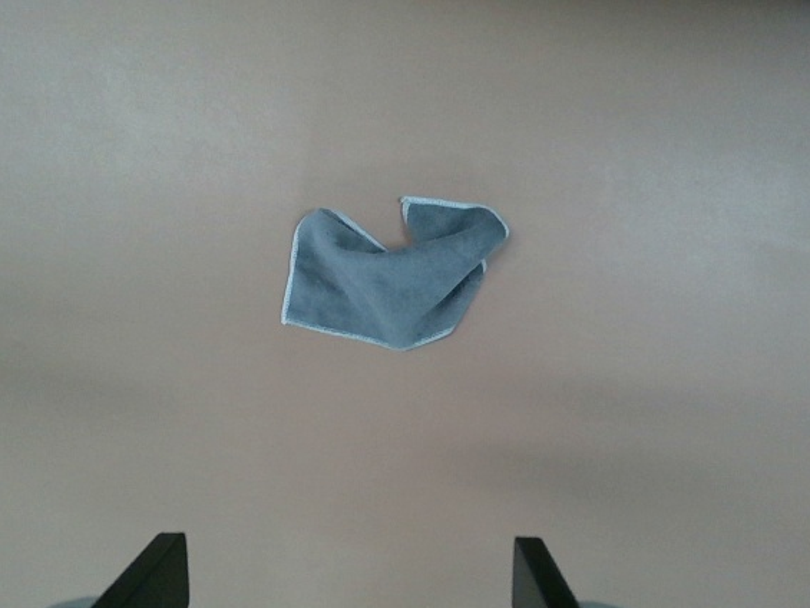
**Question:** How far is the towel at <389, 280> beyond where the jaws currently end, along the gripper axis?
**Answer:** Still 0.375 metres.

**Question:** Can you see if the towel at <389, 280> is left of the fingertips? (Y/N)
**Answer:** N

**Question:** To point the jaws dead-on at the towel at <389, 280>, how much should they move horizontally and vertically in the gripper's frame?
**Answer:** Move 0.012 metres right and 0.079 metres up.

